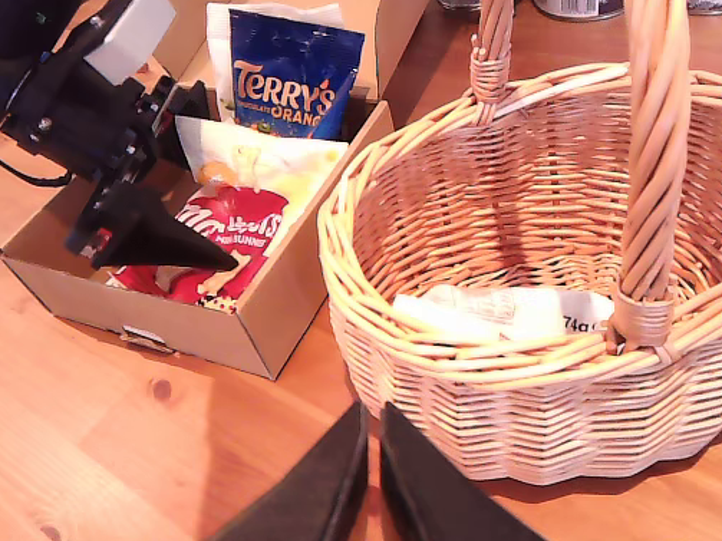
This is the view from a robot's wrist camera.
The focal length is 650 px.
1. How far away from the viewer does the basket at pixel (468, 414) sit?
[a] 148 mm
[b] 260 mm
b
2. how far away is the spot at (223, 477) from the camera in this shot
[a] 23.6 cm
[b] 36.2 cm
b
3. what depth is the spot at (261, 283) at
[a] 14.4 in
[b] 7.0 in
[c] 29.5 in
a
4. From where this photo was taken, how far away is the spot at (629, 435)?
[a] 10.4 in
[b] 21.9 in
a
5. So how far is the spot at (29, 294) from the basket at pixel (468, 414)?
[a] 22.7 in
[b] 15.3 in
b
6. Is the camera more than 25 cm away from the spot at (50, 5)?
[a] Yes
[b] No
a
